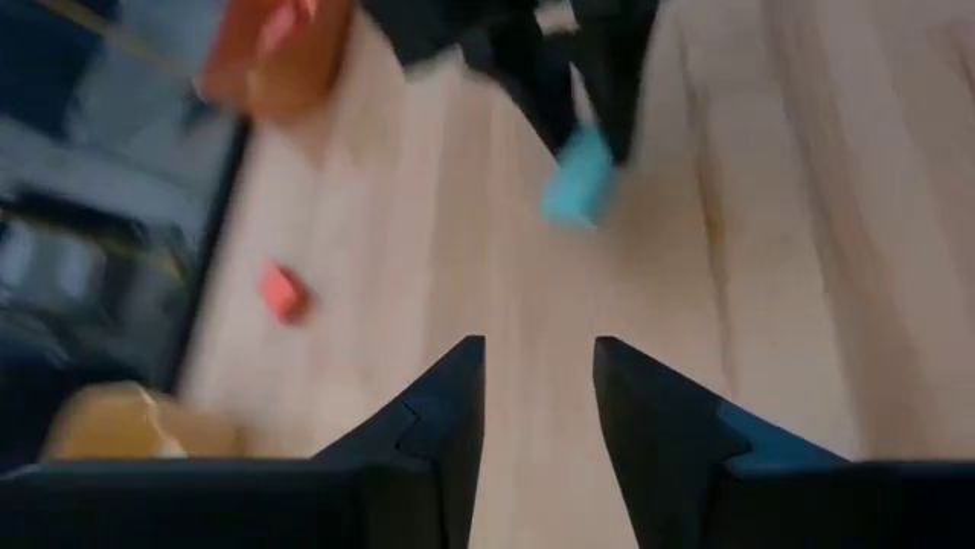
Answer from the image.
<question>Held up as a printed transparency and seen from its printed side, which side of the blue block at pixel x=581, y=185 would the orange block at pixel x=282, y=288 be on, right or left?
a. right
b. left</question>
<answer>b</answer>
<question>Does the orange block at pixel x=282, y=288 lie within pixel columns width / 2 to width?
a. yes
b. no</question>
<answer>b</answer>
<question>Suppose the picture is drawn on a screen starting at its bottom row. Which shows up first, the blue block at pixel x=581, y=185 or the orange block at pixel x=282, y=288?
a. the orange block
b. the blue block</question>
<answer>a</answer>
